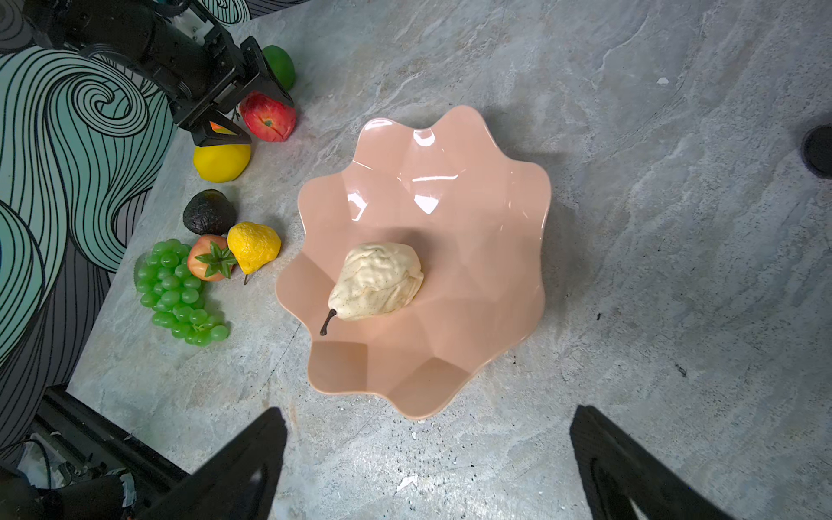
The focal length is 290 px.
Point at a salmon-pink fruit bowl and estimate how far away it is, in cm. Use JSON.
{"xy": [431, 190], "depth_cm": 30.4}
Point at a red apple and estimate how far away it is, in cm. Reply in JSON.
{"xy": [267, 116], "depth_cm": 40.0}
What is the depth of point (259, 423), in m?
0.082
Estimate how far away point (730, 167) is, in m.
0.230
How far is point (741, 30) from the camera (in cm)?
25.4
